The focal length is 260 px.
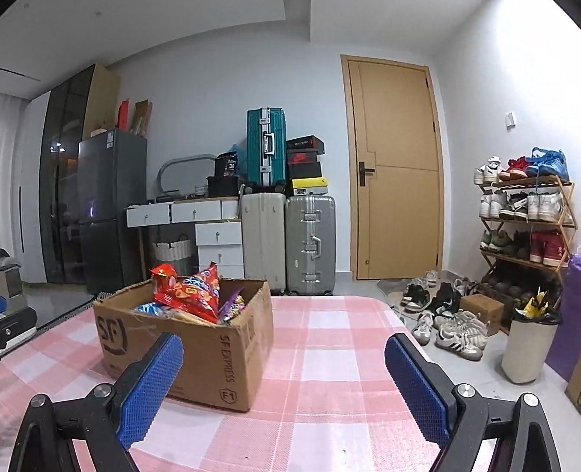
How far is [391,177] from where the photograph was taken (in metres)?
2.308

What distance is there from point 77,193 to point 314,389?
267.4 cm

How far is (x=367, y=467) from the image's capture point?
0.533 feet

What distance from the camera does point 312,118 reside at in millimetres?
2262

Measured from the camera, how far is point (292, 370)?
33.3cm

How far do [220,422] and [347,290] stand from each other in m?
1.937

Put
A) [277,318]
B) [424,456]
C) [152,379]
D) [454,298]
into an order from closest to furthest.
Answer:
[152,379] → [424,456] → [277,318] → [454,298]

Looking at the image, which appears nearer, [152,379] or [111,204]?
[152,379]

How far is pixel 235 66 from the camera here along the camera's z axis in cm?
218.1

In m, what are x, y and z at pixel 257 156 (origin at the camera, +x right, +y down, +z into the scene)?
(-0.235, -0.571, 1.831)

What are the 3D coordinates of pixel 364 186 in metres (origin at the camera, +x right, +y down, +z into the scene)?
(0.668, -0.454, 2.314)

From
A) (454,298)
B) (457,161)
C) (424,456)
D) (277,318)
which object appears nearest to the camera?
(424,456)

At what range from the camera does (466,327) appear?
3.620ft

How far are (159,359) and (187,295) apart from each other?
0.851 feet

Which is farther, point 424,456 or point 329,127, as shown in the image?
point 329,127

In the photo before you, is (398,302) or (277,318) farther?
(398,302)

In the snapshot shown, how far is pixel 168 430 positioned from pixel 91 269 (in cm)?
240.1

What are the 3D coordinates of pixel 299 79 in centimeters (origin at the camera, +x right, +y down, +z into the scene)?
(9.9, -152.1, 221.6)

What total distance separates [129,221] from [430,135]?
2878 mm

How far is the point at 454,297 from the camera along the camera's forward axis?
1.460 metres

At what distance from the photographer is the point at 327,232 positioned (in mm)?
1919

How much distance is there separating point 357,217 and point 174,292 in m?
2.157

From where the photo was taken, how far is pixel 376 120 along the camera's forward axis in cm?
226.1
